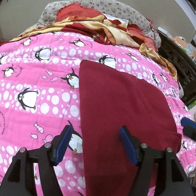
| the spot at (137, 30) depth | 27.3 inches. |
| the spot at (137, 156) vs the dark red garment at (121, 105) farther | The dark red garment at (121, 105). |
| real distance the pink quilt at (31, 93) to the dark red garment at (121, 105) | 7.4 inches. |
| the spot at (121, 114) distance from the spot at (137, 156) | 3.2 inches. |
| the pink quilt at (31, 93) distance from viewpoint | 6.5 inches. |
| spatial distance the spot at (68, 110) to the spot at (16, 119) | 4.5 inches. |
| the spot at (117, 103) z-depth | 5.9 inches. |
